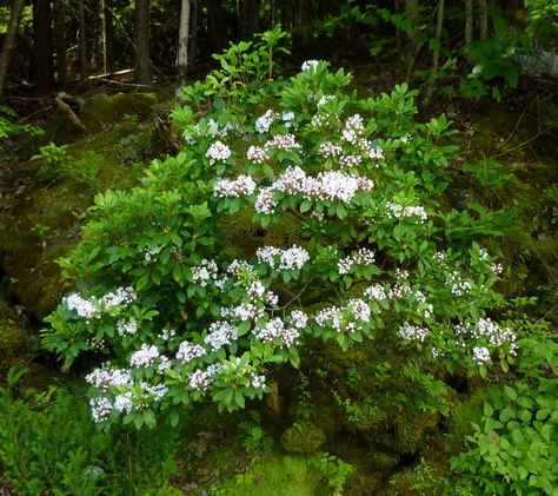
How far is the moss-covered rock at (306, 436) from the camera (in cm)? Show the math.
Edge pixels: (280, 438), (326, 438)
True size ≈ 30.2 cm
Size in the image = 326 - 280 = 46 px
Focal length ≈ 520 px
Depth = focal length * true size / size in the image = 520 * 30.2 / 46 = 341.4 cm
